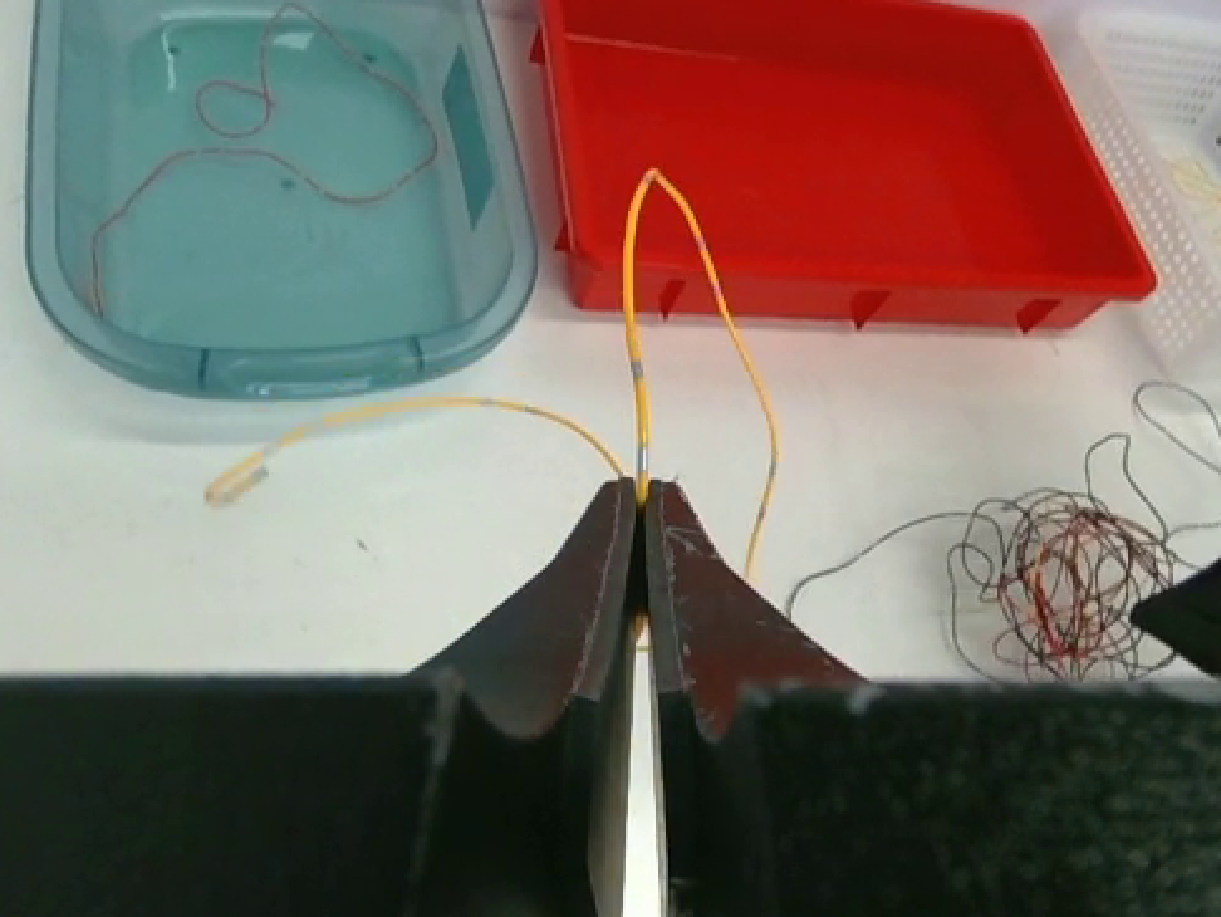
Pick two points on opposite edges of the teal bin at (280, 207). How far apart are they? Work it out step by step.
True size ≈ 25.4 cm
Edge pixels: (31, 138), (511, 138)
Size in the image = 511 - 31 = 480 px
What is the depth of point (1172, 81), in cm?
87.8
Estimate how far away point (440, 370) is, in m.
0.509
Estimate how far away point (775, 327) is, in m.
0.675
